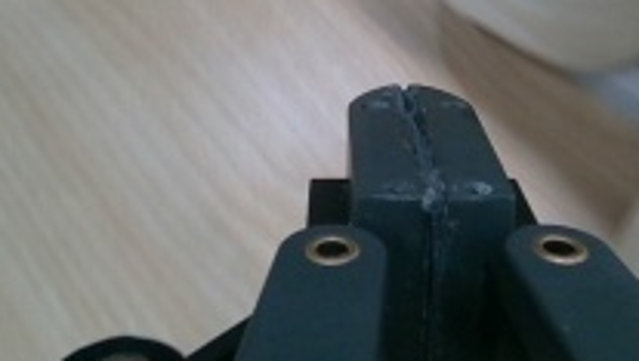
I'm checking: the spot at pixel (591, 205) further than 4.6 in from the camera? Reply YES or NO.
YES.
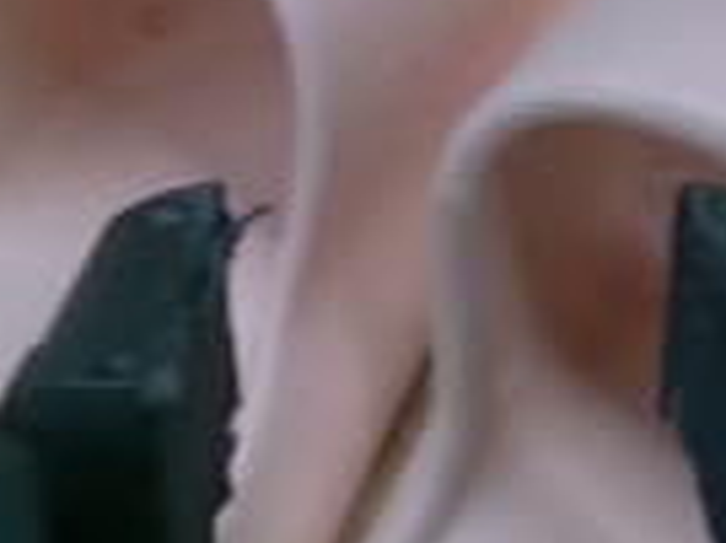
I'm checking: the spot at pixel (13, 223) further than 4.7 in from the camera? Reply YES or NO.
YES.
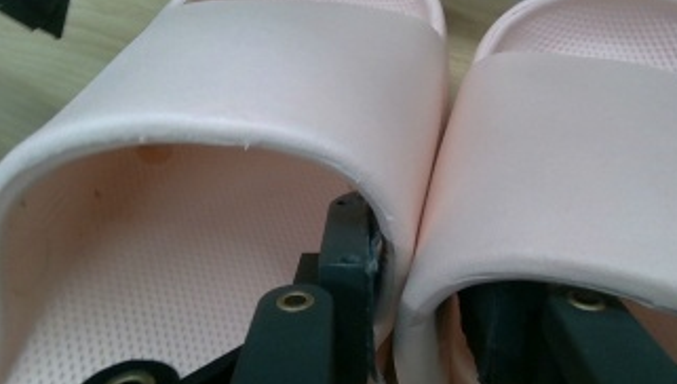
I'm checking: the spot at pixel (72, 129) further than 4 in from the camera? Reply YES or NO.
NO.
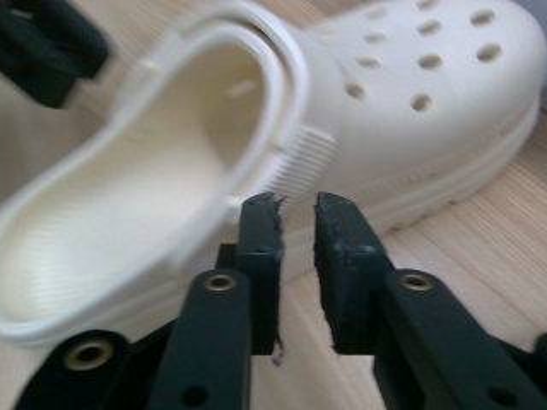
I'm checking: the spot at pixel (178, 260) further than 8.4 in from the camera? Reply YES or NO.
NO.
